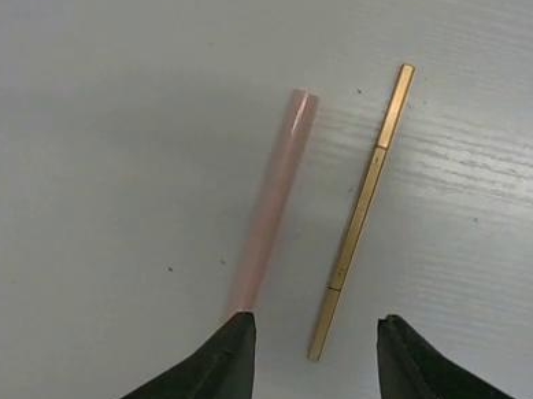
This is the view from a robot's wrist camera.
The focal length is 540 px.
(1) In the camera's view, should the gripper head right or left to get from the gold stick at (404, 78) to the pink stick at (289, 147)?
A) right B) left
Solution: B)
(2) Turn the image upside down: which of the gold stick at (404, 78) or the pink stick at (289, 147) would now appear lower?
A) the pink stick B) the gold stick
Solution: B)
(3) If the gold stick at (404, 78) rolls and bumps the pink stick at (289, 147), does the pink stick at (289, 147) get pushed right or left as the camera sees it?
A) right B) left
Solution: B)
